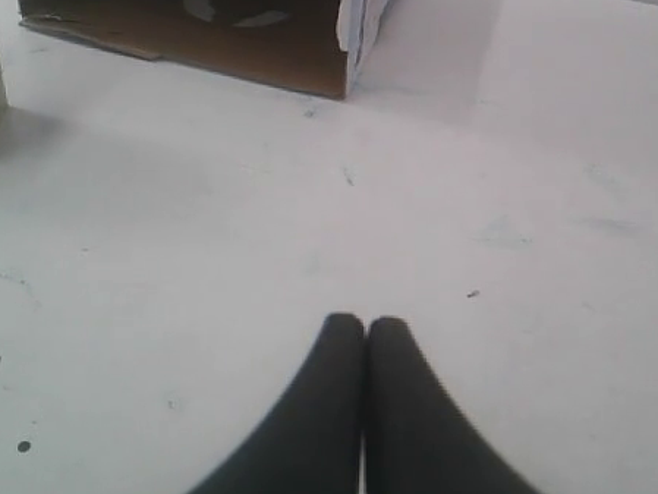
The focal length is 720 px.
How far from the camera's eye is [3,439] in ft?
0.92

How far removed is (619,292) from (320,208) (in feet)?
0.53

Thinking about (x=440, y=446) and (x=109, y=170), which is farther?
(x=109, y=170)

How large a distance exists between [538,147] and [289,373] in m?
0.24

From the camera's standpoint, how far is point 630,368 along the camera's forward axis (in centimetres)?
32.8

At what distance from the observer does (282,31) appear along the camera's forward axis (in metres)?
0.54

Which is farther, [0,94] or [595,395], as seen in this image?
[0,94]

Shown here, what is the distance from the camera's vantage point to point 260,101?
46.6 cm

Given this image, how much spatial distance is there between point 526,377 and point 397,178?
0.479ft

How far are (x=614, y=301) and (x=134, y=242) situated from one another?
0.24 meters

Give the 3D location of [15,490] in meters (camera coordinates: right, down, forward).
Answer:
(-0.108, 0.083, 0.266)

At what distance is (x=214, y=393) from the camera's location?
0.30 m

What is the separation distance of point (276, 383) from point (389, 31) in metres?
0.35

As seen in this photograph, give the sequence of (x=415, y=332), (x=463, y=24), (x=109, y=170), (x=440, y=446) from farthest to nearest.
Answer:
1. (x=463, y=24)
2. (x=109, y=170)
3. (x=415, y=332)
4. (x=440, y=446)

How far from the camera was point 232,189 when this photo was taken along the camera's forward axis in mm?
397

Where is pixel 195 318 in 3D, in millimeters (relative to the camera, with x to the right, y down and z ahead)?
(-59, 31, 329)

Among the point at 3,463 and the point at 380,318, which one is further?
the point at 380,318

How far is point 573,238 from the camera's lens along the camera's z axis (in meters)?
0.39

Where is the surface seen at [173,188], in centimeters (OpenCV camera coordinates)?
(-8.4, -3.2, 39.4)

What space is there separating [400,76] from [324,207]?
0.16 meters

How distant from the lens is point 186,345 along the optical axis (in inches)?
12.50

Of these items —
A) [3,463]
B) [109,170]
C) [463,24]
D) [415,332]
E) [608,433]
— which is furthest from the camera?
[463,24]

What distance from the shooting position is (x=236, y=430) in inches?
11.39
